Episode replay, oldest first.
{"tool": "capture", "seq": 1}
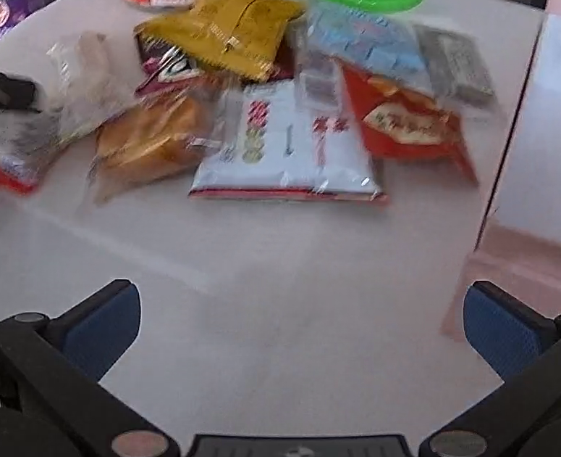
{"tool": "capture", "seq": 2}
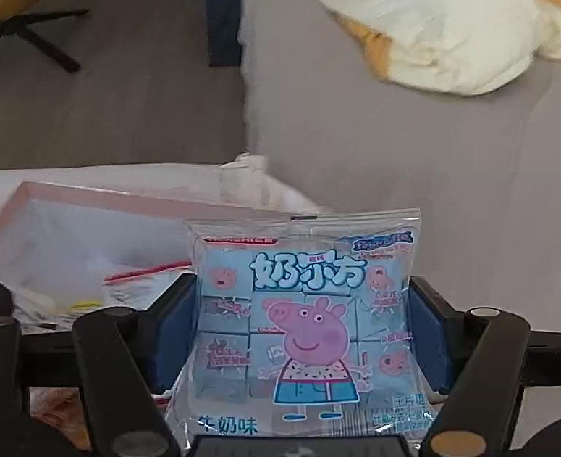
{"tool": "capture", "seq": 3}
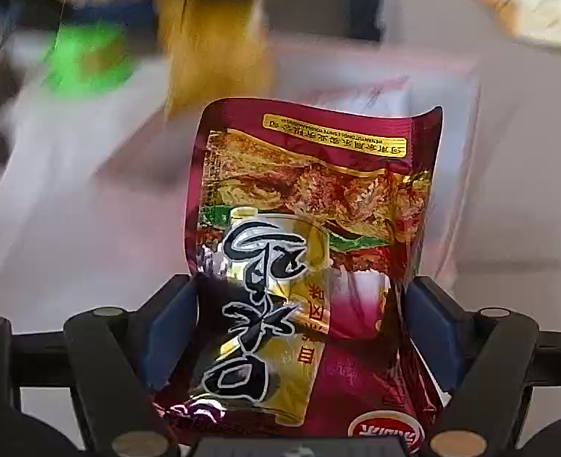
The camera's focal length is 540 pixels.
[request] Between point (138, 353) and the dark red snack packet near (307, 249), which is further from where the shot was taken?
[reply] The dark red snack packet near (307, 249).
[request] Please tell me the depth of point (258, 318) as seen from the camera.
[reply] 4.8in.
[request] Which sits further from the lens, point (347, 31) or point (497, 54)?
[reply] Point (347, 31).
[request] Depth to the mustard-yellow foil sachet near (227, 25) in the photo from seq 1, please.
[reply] 11.3in.
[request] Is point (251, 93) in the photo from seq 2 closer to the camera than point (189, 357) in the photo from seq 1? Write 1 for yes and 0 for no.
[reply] 0
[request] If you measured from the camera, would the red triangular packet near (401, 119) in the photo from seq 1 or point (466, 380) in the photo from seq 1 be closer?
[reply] Point (466, 380) in the photo from seq 1.
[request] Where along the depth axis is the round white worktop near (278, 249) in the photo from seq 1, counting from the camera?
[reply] 9.2in.
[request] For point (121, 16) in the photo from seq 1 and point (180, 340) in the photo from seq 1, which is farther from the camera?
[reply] Point (121, 16) in the photo from seq 1.
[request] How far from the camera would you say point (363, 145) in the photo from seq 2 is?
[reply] 22.4in.
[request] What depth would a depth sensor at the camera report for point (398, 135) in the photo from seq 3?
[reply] 5.0in.
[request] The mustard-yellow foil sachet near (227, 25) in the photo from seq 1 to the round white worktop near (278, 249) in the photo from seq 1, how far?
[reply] 5.4in.
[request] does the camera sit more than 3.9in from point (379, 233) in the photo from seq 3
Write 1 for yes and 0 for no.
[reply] 1
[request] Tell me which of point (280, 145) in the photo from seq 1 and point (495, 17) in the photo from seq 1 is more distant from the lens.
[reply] Point (495, 17) in the photo from seq 1.
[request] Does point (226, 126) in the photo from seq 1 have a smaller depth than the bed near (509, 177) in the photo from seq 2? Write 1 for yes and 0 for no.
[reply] 1
